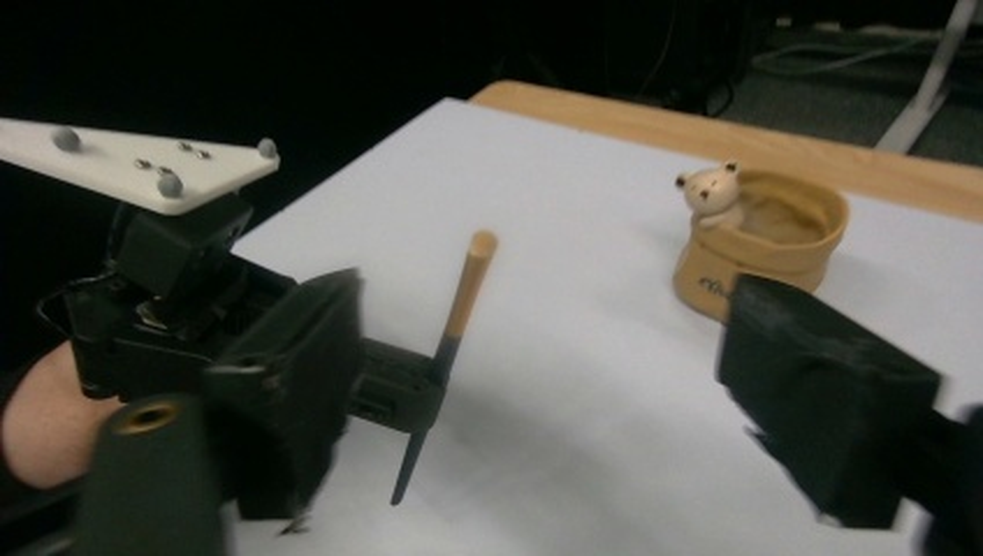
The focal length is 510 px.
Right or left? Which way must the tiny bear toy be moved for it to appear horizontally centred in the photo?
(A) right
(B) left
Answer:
(B) left
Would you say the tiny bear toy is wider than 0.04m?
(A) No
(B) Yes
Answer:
(A) No
